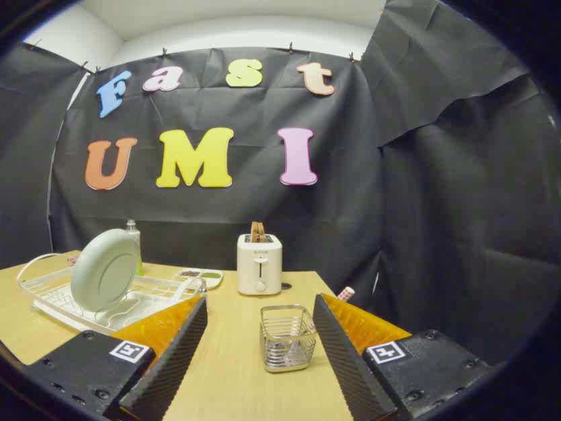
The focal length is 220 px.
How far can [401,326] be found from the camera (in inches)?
26.08

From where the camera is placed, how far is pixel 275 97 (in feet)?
3.228

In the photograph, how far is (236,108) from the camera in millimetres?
945

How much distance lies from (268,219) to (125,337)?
2.843 feet

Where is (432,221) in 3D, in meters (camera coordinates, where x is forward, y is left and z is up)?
(0.636, -0.553, -0.041)

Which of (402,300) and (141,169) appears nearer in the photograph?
(402,300)

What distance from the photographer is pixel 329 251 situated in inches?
37.92

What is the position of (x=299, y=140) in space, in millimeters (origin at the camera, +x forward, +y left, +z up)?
(969, -96, 378)

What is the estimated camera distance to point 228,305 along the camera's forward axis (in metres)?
0.465

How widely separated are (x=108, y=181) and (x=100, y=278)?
830 millimetres

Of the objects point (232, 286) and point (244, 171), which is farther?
point (244, 171)

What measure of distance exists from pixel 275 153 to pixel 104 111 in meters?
1.031

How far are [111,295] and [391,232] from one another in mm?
1027

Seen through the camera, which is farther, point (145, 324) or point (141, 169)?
point (141, 169)

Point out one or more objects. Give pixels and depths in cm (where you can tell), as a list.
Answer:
- white wire dish rack (50, 294)
- wooden table (224, 383)
- white toaster (259, 263): 54.2 cm
- bottle (137, 235)
- small metal wire basket (287, 338)
- small tray (208, 275)

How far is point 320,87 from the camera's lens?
3.281 ft

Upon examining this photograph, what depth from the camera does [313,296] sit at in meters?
0.536

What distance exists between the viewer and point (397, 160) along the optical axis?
2.798 ft
